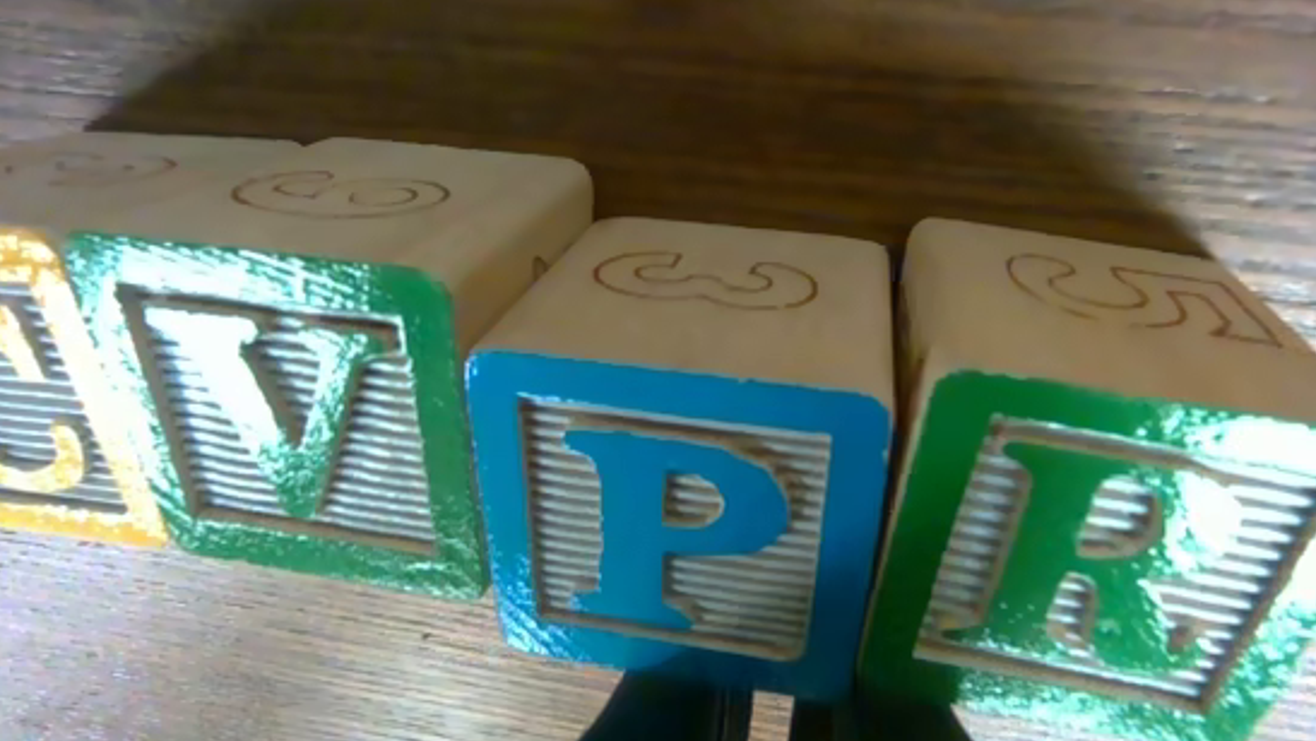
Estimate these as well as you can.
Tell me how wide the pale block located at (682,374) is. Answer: 1.2 inches.
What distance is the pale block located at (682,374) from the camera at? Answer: 2.1 inches.
